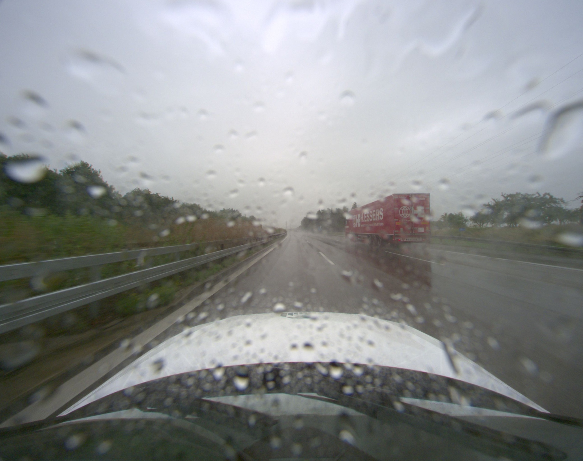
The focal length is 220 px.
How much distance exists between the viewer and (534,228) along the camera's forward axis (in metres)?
17.0

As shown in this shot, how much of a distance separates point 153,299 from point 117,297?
870 millimetres

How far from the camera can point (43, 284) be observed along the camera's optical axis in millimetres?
4151

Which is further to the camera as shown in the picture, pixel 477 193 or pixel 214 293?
pixel 477 193

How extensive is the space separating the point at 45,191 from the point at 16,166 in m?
3.53

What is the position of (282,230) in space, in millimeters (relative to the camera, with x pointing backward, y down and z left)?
(-46702, 336, 2775)

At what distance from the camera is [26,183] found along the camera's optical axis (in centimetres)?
2397

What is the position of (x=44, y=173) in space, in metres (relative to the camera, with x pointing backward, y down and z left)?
(-25.52, -6.38, 29.40)

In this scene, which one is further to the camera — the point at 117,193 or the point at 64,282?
the point at 117,193

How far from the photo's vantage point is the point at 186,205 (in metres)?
63.2

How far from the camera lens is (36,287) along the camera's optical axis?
4.12m

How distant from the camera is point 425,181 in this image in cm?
1426

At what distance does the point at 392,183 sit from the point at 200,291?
44.1ft

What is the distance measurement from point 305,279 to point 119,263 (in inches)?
182

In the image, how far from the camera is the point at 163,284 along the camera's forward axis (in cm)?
523

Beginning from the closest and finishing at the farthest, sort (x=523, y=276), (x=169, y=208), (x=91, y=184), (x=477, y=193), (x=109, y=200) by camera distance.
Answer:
(x=523, y=276), (x=477, y=193), (x=91, y=184), (x=109, y=200), (x=169, y=208)

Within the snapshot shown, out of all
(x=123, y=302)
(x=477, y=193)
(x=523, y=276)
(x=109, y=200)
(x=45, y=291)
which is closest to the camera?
(x=123, y=302)

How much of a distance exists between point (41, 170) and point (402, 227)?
1530 inches

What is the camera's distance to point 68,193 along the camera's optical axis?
97.2 ft

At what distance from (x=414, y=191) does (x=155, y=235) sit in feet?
48.1

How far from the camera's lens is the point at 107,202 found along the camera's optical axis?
34.2 m

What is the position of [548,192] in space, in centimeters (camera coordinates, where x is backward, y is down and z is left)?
(-2958, -494, -3436)

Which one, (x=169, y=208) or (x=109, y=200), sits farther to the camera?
(x=169, y=208)
